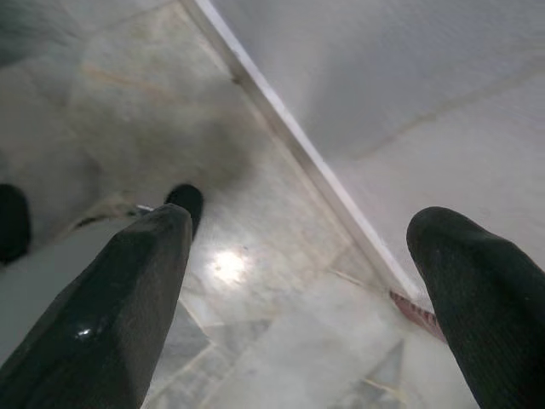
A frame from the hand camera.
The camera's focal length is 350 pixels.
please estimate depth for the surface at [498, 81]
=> Approx. 193 millimeters.
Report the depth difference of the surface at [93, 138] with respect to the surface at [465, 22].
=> Approx. 421 millimeters.
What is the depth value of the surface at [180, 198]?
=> Approx. 602 millimeters.
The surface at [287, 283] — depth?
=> Approx. 652 millimeters.
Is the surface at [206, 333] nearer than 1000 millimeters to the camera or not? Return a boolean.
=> True
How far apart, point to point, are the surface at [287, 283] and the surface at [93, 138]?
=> Approx. 442 millimeters.
